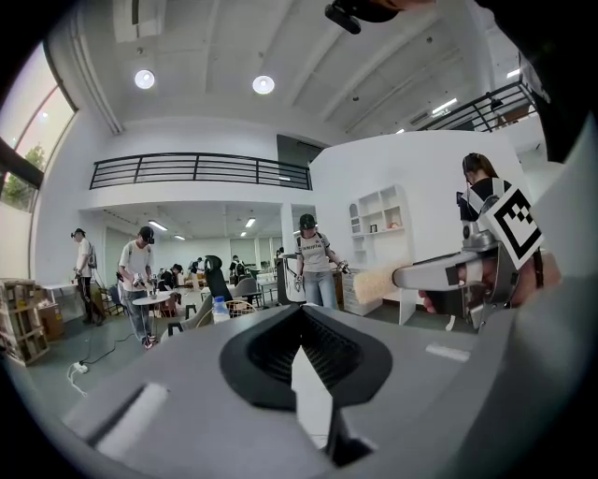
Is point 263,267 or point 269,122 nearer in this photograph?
point 269,122

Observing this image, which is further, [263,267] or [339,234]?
[263,267]

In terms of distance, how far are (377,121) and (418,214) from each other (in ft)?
20.418

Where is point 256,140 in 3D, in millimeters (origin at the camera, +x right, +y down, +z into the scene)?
(-1241, -2927, 3688)

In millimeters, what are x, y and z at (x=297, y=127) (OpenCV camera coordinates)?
(6, -3877, 4236)

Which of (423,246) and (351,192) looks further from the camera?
(351,192)

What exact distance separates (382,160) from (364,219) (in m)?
1.117

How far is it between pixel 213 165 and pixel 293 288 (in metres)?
3.434

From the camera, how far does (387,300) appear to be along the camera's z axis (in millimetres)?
2189

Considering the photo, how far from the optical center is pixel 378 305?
2203mm

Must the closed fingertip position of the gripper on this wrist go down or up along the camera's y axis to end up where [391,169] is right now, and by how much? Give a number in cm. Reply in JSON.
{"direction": "up", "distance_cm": 117.6}

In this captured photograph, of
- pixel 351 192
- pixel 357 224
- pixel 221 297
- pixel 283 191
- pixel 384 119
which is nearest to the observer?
pixel 221 297

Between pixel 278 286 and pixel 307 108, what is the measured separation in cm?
636.7

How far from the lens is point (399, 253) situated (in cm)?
189.1

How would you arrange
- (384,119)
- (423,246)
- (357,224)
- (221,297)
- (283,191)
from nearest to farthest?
1. (221,297)
2. (423,246)
3. (357,224)
4. (283,191)
5. (384,119)

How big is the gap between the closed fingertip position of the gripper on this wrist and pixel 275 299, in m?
3.534

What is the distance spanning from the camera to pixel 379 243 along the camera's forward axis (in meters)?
2.233

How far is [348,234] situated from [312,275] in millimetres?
1545

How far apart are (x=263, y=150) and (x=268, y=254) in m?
4.557

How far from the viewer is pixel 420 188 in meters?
1.582

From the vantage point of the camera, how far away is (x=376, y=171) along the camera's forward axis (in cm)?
221.7

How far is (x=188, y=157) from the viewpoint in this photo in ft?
8.680

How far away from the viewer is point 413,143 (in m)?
1.556

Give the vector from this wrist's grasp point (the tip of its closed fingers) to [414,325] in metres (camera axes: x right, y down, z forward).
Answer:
(1.520, 1.097, 1.230)

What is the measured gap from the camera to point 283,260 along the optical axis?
258.7cm

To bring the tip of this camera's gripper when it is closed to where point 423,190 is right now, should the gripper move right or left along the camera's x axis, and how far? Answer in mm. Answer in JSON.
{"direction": "right", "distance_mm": 1793}

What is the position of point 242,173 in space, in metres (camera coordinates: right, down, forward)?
(-1.430, -1.659, 3.342)
